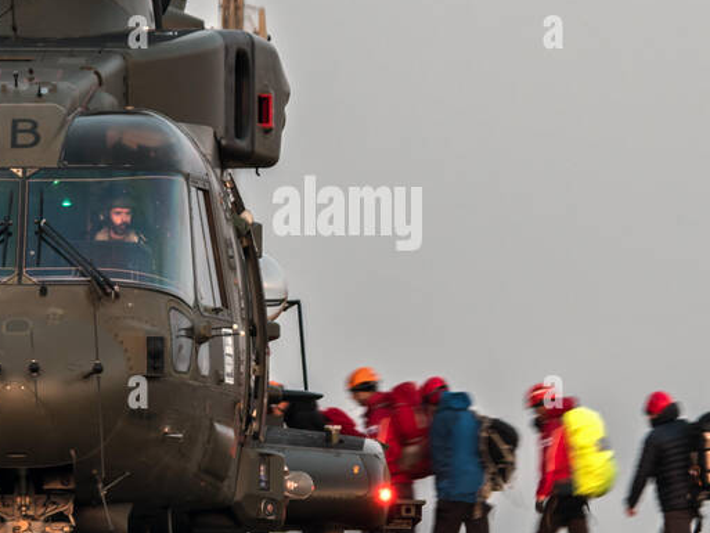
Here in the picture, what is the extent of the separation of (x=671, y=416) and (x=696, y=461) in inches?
17.1

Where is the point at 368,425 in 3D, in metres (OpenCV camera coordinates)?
(0.13, 1.49, 27.38)

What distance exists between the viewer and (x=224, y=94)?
25566 mm

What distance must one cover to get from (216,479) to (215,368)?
87 centimetres

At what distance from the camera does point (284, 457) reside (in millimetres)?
24758

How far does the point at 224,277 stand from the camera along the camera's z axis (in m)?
23.4

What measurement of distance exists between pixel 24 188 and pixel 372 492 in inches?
185

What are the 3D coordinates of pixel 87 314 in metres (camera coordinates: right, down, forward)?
(-1.95, 0.35, 21.35)

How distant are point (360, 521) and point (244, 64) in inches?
165

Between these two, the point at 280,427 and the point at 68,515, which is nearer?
the point at 68,515

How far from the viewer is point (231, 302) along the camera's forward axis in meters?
23.5

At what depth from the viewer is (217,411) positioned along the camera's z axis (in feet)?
74.8

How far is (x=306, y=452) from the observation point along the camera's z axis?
25227 mm

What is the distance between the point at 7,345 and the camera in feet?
69.0

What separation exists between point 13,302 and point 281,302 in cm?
585

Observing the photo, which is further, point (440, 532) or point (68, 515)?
point (440, 532)

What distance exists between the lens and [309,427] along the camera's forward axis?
28008 millimetres

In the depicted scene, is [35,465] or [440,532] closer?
[35,465]

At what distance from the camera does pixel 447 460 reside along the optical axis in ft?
84.1

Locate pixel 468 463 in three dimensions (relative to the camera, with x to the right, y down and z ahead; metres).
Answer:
(0.99, 1.71, 25.59)

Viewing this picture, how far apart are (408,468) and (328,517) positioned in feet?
7.62
